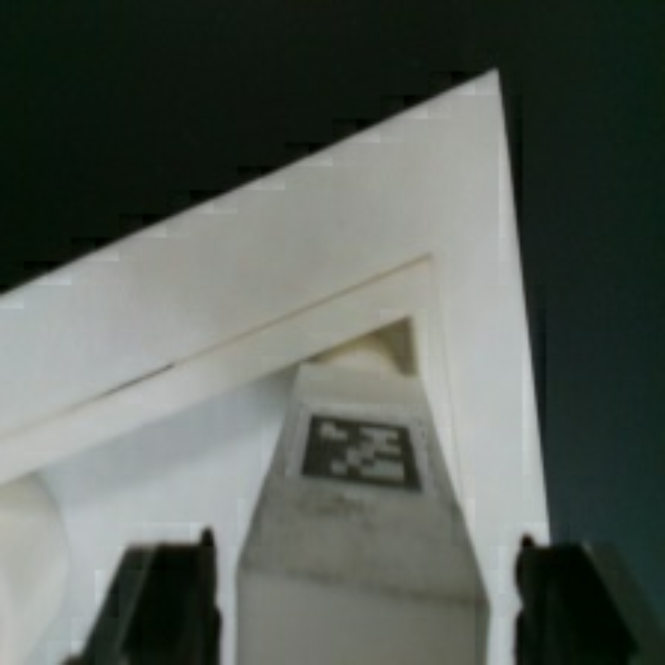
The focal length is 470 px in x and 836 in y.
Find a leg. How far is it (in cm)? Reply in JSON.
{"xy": [366, 476], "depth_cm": 7.9}
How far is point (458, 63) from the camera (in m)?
0.137
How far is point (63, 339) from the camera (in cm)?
12.0
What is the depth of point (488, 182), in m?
0.114
